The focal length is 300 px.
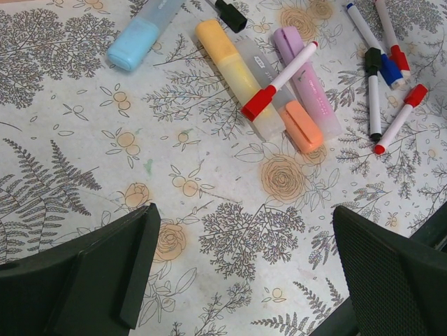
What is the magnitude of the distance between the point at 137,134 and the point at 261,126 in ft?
0.326

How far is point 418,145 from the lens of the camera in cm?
29.3

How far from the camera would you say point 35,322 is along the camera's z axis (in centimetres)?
6.6

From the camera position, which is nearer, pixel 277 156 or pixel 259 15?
pixel 277 156

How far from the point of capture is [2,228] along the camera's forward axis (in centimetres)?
20.0

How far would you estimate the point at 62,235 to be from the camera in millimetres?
205

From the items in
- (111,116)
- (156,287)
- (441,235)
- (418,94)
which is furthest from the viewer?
(418,94)

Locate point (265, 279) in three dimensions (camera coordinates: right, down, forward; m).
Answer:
(0.032, 0.083, 0.222)

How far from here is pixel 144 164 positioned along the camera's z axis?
23.1 cm

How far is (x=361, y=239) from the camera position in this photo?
106 millimetres

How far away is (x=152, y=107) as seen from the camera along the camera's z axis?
0.247m

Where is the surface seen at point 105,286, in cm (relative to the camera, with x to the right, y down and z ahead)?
(-3.7, 3.7, 9.6)

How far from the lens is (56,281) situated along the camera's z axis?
0.239 ft

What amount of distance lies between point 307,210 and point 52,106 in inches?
8.36

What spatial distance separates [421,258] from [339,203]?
18.5 centimetres

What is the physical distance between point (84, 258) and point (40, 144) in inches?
6.61

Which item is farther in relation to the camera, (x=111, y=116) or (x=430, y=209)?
(x=430, y=209)
